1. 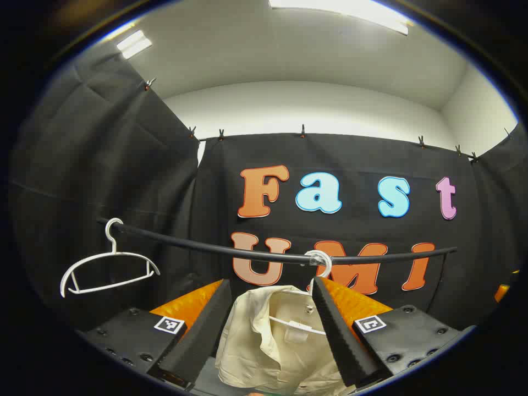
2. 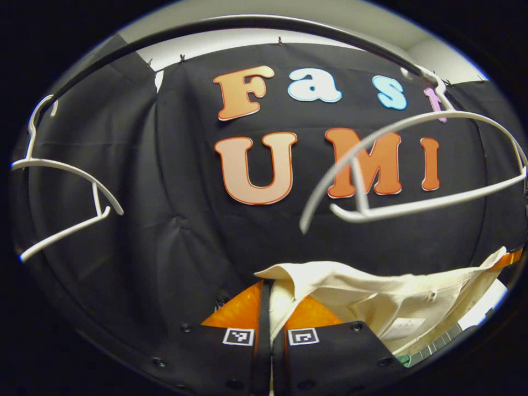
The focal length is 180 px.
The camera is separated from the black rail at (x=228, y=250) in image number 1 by 279 mm.
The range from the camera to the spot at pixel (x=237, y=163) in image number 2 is 672 mm.
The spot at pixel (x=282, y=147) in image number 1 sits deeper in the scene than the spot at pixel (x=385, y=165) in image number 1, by 218 mm.
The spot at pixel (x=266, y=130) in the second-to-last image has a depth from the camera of 1235 mm.
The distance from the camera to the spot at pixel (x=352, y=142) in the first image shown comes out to 917 mm.
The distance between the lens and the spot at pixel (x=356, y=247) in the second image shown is 715 mm.
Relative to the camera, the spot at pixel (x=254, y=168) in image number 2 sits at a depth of 679 mm.
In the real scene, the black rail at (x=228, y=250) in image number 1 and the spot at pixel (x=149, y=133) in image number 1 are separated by 793 mm, point to point.
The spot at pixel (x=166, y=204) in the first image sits 823 mm from the camera.
